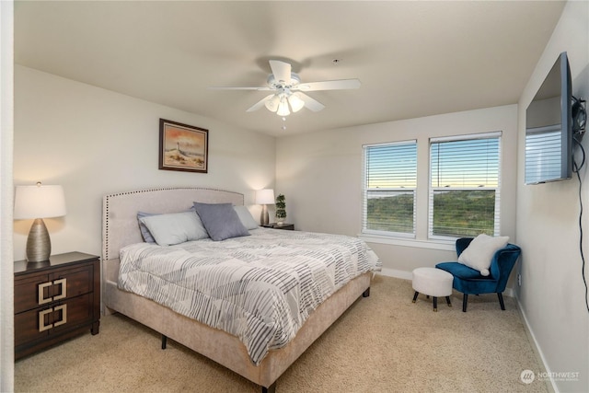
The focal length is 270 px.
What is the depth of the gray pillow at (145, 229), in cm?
302.0
